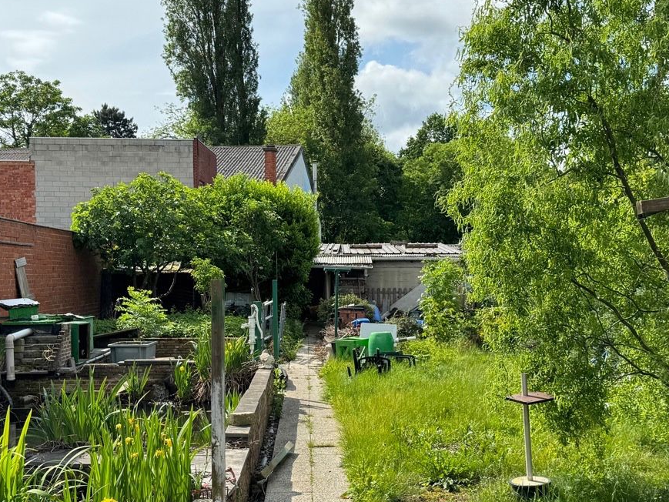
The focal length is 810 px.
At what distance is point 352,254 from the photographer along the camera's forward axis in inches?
1026

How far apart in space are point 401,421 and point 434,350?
6.19 m

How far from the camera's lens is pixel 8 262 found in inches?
499

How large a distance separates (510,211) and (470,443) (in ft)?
8.73

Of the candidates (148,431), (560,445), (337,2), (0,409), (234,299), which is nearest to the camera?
(148,431)

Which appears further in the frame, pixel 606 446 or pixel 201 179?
pixel 201 179

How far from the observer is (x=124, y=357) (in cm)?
1180

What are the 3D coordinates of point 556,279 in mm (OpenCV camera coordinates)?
(1657, 216, 6075)

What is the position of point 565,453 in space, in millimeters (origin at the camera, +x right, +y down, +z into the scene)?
(2070, 1822, 7179)

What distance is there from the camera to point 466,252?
6541 millimetres

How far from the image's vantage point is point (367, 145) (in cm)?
4703

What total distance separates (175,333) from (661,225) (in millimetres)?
8750

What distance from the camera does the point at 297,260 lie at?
71.0 feet

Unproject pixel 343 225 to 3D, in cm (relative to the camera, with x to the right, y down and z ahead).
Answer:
(50, -134, 4547)

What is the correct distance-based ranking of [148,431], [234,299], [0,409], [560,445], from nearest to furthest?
1. [148,431]
2. [560,445]
3. [0,409]
4. [234,299]

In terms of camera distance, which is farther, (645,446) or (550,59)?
(645,446)

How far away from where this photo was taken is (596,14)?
21.1 ft

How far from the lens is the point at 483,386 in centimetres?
1030

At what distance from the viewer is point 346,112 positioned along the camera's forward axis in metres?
44.0

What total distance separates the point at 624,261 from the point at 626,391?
1.11 metres

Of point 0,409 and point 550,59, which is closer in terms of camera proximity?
point 550,59

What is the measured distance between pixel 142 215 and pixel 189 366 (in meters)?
6.58

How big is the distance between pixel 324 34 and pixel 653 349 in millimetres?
39256
